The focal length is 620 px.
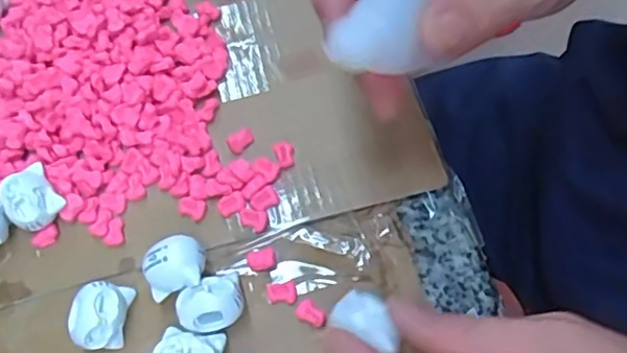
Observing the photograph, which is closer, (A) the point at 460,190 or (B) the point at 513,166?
(A) the point at 460,190

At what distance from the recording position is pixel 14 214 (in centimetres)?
25.7

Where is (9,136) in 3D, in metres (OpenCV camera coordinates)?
(-0.136, -0.018, 0.279)

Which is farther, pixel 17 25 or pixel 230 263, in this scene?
pixel 17 25

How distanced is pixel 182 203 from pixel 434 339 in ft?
0.407

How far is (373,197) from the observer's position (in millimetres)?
270

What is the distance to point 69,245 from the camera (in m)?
0.269

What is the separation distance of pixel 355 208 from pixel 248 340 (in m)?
0.071

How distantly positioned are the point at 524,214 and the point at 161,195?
0.837ft

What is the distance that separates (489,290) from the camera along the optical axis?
0.261 metres

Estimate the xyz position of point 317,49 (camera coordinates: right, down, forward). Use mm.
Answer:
(2, -62, 306)

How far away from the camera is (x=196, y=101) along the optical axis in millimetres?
290

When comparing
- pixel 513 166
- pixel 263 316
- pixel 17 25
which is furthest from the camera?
pixel 513 166

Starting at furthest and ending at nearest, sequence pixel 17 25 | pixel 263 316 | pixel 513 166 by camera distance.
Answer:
pixel 513 166 → pixel 17 25 → pixel 263 316

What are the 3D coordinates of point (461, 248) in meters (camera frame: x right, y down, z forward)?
(0.064, 0.031, 0.268)

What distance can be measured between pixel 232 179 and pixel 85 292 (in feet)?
0.247

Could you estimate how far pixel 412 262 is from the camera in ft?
0.859

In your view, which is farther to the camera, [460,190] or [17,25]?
[17,25]

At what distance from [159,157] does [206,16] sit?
7.9 cm

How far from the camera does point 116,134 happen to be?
0.922 ft

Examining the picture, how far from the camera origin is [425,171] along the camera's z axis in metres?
0.271

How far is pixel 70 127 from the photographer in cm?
28.0

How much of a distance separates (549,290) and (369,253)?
7.36 inches
